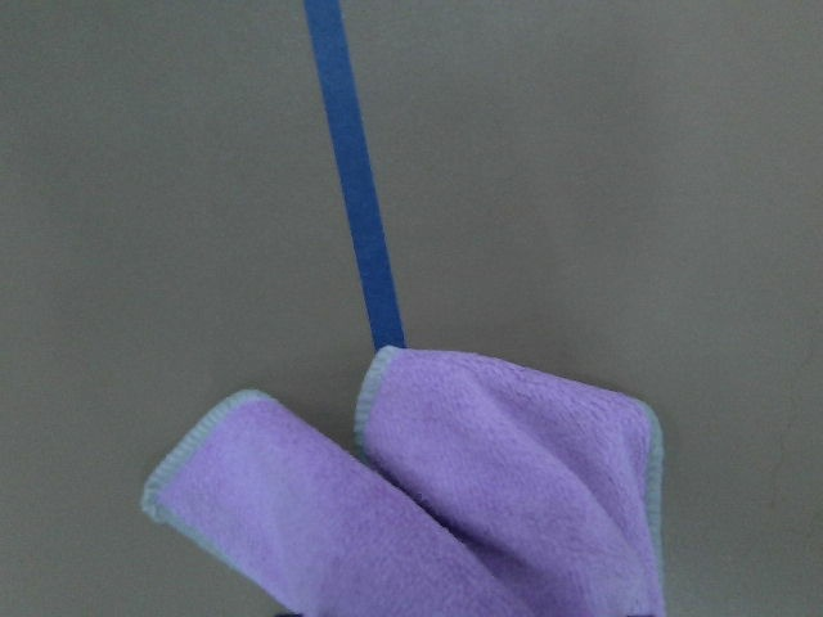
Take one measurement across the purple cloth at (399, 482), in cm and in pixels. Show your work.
Real span ≈ 16.7 cm
Endpoints: (148, 482), (659, 482)
Apparent span = 659 - 148 = 511 px
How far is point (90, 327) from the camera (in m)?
0.190
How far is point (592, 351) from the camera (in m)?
0.195
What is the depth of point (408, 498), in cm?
16.4
